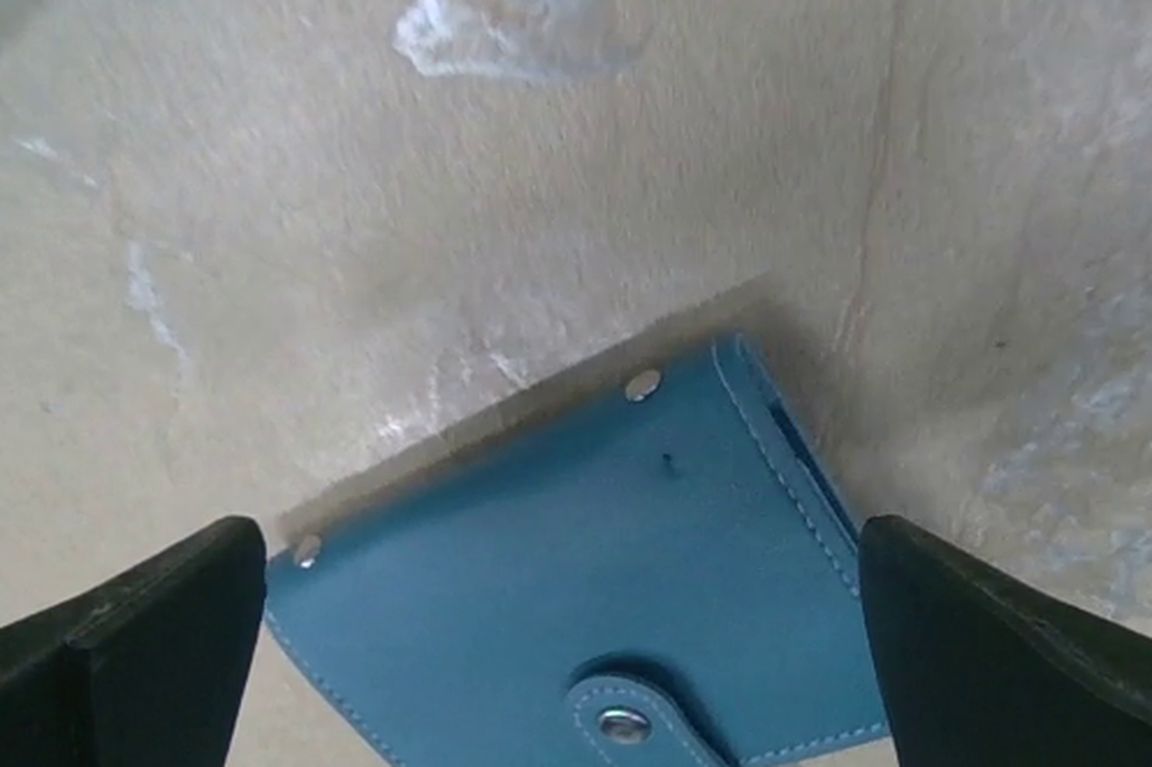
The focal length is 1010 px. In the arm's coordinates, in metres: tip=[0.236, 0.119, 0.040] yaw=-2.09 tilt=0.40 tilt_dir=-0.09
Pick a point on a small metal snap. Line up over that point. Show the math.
Small metal snap: at (622, 724)
Where the gripper would land: (576, 483)
Offset right in the picture ≈ 0.009 m
Offset up in the picture ≈ -0.050 m
Picture right, in the arm's axes = (cos(yaw), sin(yaw)) = (cos(-2.09), sin(-2.09)) = (-0.496, -0.868)
Picture up, in the arm's axes = (-sin(yaw), cos(yaw)) = (0.868, -0.496)
Move = offset right · picture right + offset up · picture up = 0.009 · (-0.496, -0.868) + (-0.050) · (0.868, -0.496) = (-0.048, 0.017) m
Goal = tip + move = (0.236, 0.119) + (-0.048, 0.017) = (0.188, 0.136) m
Distance to move = √((-0.048)² + 0.017²) = 0.051 m
Lined up before the move (within 0.02 m)? 0.051 ≥ 0.02, so no
